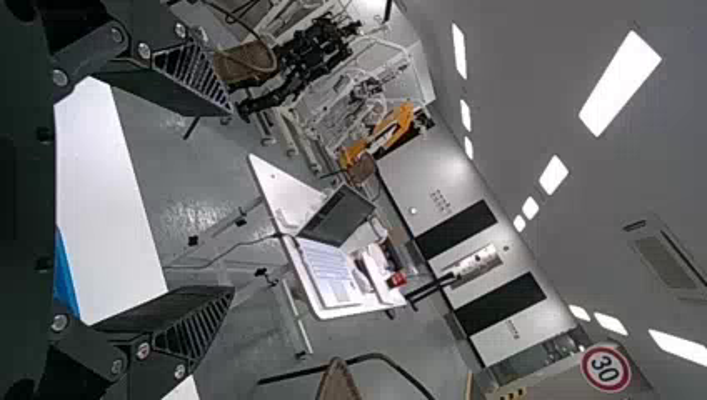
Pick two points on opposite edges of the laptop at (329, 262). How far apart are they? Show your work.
True size ≈ 36.6 cm
Endpoints: (324, 305), (340, 186)
Size in the image = sqrt((340 - 324)^2 + (305 - 186)^2) = 120 px
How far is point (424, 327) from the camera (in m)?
5.897
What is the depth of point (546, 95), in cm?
390.4
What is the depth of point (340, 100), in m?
5.256
